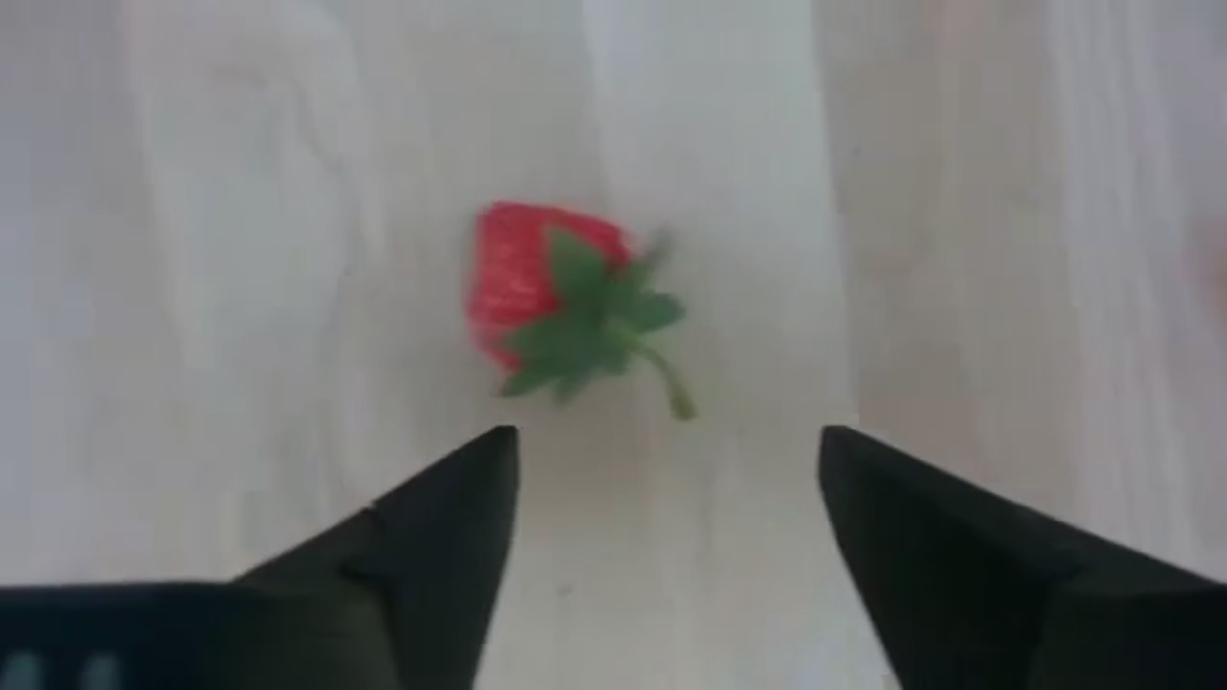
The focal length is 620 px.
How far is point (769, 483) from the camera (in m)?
0.135
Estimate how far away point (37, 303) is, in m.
0.134
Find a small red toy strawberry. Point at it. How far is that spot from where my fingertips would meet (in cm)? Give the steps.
Where the fingertips would meet: at (676, 459), depth ≈ 11.0 cm
Small red toy strawberry: at (568, 307), depth ≈ 12.8 cm
Forward = object depth - fingertip depth = 12.8 - 11.0 = 1.8 cm
Right of the fingertips ≈ -2.0 cm
Down from the fingertips ≈ -2.8 cm
Straight-line distance = sqrt(forward^2 + right^2 + down^2) = sqrt(1.8^2 + (-2.0)^2 + (-2.8)^2) = 3.9 cm
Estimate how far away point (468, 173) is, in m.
0.131
